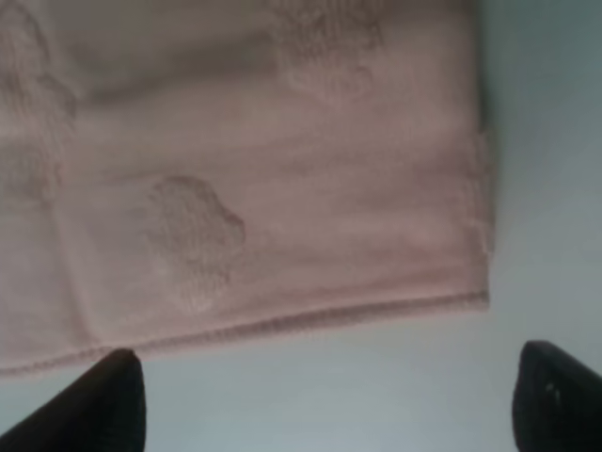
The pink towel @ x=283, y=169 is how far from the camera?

16.5 centimeters from the camera.

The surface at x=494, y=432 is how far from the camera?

17.8 centimeters from the camera.

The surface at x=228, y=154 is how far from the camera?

16.6 centimeters from the camera.

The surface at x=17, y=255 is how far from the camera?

18.0 centimeters from the camera.

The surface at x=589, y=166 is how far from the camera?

15.8 centimeters from the camera.

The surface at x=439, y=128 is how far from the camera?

15.9 centimeters from the camera.

